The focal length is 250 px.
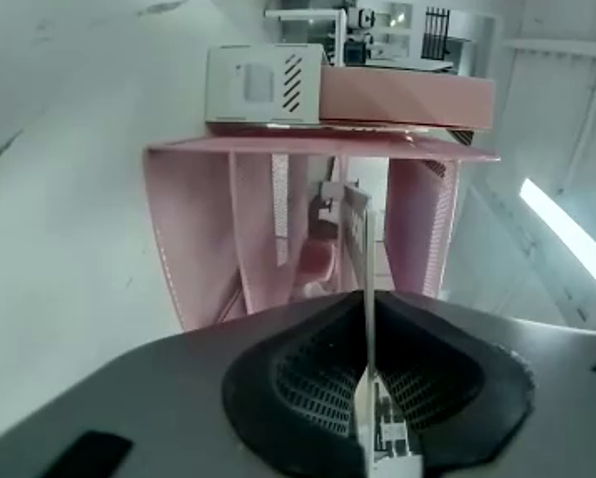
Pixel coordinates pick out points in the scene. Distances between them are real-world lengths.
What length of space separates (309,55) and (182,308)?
0.960ft

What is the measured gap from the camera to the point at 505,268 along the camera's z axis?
2.515m

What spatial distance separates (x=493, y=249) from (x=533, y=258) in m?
1.055

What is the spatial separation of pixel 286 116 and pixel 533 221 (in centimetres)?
295.4

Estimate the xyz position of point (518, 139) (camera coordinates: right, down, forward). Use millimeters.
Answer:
(2483, -1018, 1993)

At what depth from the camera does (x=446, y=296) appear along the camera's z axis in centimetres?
336.9

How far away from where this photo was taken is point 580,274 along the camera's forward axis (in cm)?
133.9

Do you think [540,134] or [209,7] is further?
[540,134]

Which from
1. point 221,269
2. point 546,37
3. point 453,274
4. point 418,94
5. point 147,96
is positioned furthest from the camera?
point 453,274

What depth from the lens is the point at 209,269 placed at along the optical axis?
1.039 feet

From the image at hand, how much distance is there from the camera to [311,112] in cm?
23.4

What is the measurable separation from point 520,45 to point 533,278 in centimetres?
250.4

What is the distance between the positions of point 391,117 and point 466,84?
0.310 feet

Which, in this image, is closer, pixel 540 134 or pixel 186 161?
pixel 186 161

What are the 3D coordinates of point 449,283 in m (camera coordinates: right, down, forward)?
(2.168, 0.761, 3.351)

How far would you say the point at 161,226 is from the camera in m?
0.232

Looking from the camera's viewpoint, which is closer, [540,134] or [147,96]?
[147,96]

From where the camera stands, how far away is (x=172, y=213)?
24.2 centimetres

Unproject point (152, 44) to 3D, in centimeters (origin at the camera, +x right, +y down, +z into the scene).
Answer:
(-12.9, -14.4, 16.1)

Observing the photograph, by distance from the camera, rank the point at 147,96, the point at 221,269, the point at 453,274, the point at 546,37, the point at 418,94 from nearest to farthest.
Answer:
the point at 147,96
the point at 418,94
the point at 221,269
the point at 546,37
the point at 453,274

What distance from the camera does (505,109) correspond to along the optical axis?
7.044 feet

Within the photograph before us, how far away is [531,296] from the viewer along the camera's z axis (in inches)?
79.27

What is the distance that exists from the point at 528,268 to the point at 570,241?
84.4cm
